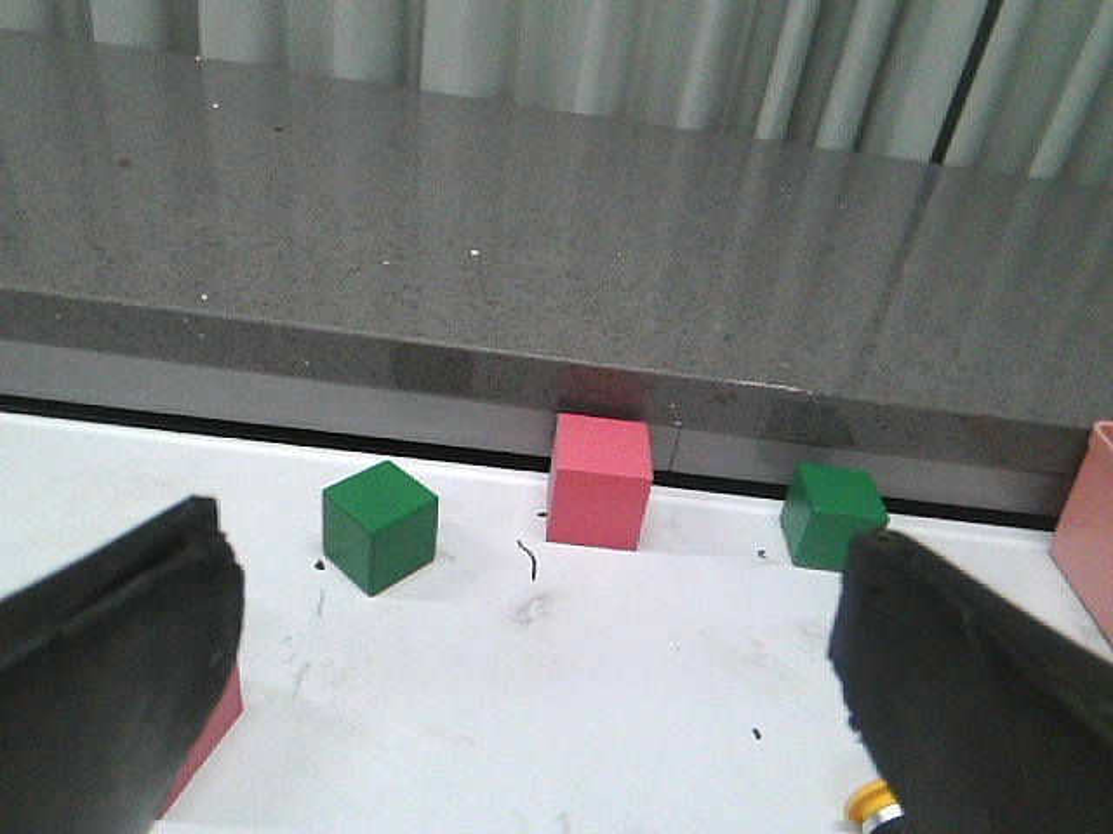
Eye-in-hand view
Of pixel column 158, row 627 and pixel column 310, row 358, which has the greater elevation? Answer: pixel column 158, row 627
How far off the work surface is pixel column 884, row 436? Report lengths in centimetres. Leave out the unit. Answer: 6.4
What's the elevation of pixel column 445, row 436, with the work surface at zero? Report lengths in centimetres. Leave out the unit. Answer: 1.7
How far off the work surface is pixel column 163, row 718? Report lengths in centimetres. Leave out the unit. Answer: 29.5
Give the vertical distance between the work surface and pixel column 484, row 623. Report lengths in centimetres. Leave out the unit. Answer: 0.0
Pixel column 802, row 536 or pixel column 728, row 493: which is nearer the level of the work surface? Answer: pixel column 728, row 493
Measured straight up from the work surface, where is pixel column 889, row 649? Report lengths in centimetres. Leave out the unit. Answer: 30.4
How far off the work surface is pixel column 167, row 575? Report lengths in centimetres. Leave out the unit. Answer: 30.9
